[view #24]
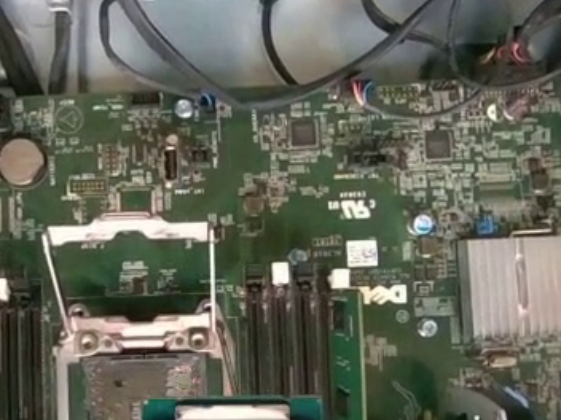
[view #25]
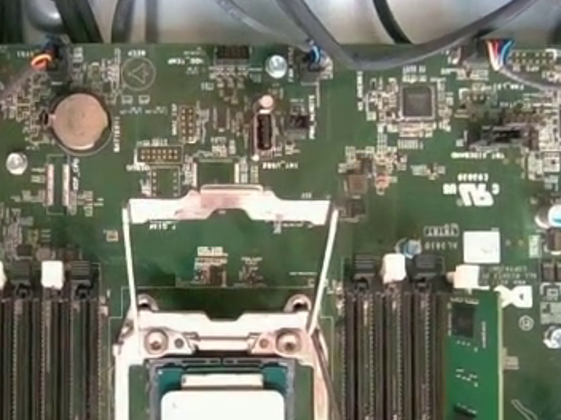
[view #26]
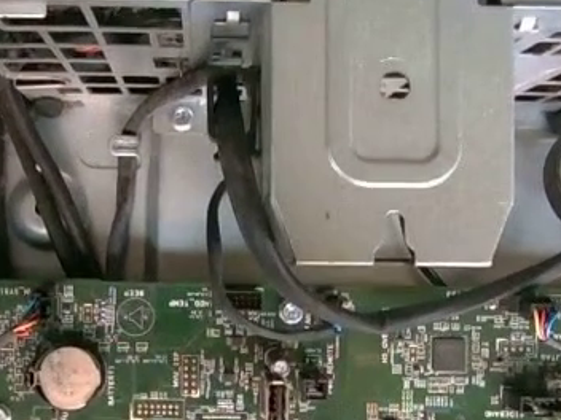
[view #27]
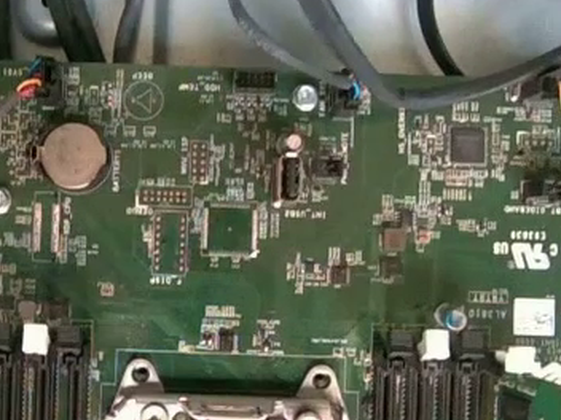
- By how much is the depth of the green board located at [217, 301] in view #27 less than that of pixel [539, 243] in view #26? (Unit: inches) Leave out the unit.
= 1.5
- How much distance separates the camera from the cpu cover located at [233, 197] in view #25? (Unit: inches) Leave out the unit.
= 8.8
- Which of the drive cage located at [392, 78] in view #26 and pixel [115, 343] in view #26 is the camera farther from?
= pixel [115, 343] in view #26
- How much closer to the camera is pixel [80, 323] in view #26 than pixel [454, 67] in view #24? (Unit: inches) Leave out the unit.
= 3.2
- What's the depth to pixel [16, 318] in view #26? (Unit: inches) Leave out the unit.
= 7.7
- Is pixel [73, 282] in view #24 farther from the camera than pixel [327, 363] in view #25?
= Yes
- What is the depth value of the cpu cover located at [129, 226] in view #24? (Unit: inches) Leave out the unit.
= 10.4
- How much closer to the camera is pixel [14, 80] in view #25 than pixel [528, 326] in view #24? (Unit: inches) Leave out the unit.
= 2.6
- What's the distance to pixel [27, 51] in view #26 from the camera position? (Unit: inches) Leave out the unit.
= 6.3
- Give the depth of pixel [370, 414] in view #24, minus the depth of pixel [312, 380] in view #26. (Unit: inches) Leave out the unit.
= 2.6
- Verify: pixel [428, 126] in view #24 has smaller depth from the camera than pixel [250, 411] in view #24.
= No
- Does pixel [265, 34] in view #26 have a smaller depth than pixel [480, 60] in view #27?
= Yes
